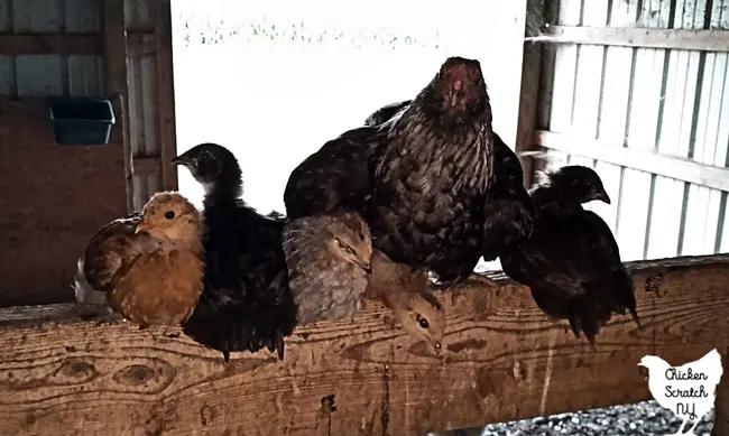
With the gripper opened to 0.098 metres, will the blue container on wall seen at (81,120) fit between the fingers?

no

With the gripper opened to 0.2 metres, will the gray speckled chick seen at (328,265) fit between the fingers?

yes

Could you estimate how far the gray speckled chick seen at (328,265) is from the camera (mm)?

Estimated at 1772 millimetres.

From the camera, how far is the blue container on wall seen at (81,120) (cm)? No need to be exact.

Depth: 452 centimetres.

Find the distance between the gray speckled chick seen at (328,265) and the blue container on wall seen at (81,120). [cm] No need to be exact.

Approximately 296 centimetres.

